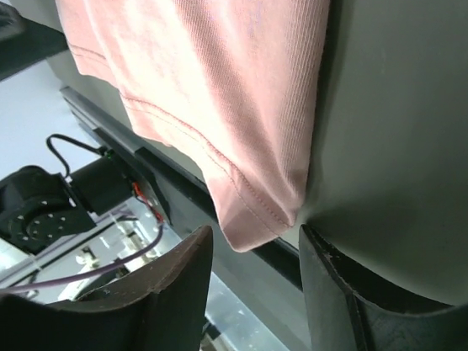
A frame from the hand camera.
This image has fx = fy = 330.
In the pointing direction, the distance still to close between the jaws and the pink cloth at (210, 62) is 2.3 centimeters.
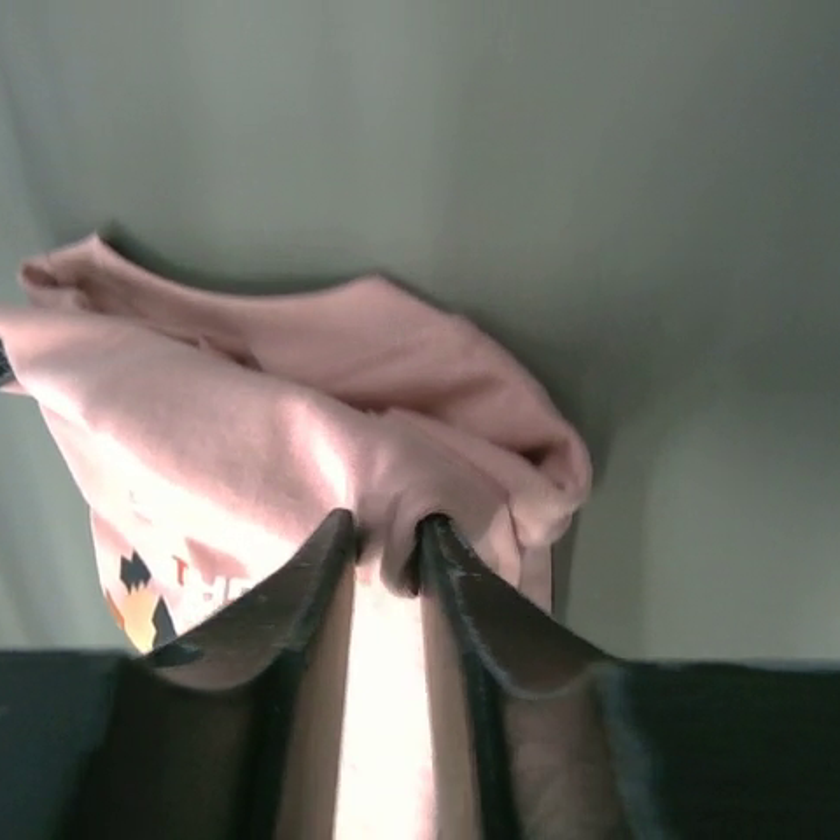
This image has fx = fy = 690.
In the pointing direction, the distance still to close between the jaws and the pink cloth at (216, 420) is 4.7 centimeters.
